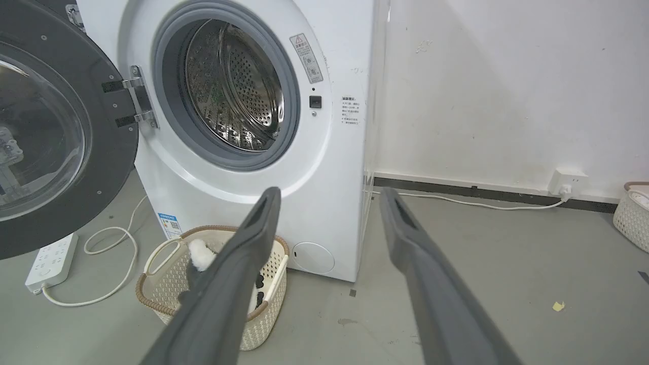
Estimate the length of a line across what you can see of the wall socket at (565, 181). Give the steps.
True size ≈ 11.2 cm
Endpoints: (551, 179), (585, 186)
Apparent size = √((585 - 551)² + (186 - 179)²) = 35 px
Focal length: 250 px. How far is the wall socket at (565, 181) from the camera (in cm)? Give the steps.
Depth = focal length · true size / apparent size = 250 · 11.2 / 35 = 80.0 cm
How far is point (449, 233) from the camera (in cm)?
82.9
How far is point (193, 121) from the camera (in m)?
0.612
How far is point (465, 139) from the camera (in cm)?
89.7
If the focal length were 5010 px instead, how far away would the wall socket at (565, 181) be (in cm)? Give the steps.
Depth = focal length · true size / apparent size = 5010 · 11.2 / 35 = 1603.2 cm
